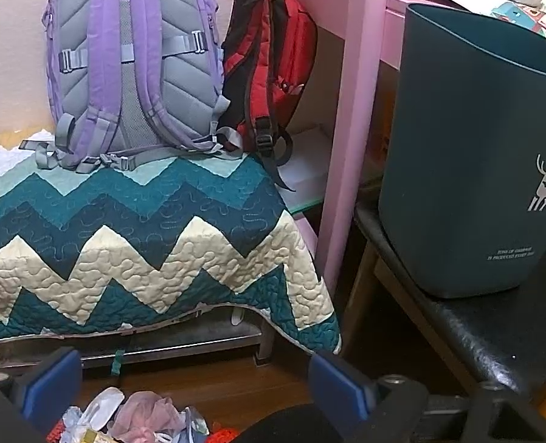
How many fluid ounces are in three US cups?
24 fluid ounces

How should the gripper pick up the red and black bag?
By its top loop or a strap

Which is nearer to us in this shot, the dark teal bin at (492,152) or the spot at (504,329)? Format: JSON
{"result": "dark teal bin"}

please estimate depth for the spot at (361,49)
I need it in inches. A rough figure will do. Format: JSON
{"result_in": 23}

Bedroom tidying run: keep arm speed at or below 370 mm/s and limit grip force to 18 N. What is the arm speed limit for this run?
370 mm/s

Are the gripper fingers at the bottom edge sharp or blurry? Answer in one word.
Blurry

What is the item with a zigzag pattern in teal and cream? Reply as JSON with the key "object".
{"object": "quilt"}

